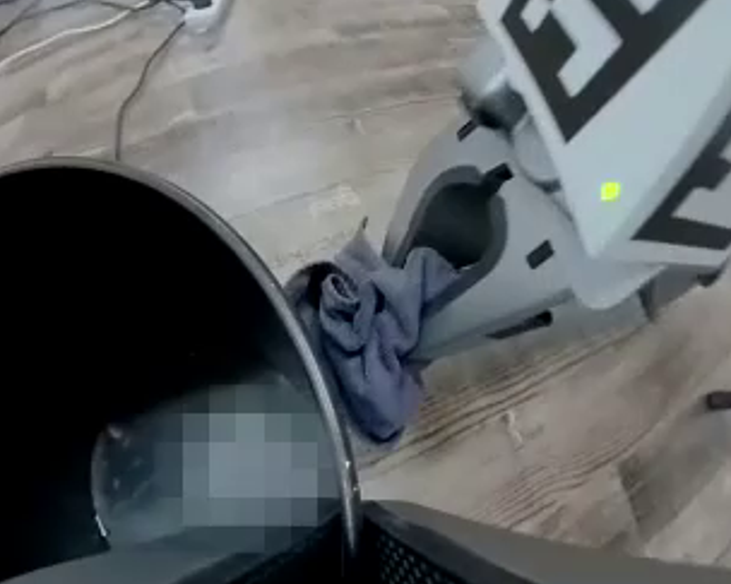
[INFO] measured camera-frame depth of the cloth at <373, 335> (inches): 6.5
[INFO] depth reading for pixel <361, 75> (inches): 20.3
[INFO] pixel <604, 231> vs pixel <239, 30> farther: pixel <239, 30>
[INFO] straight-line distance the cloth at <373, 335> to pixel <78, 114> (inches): 24.2
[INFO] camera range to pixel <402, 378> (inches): 6.9
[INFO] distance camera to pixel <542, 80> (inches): 3.2
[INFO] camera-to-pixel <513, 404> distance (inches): 13.0
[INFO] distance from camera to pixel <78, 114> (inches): 17.7
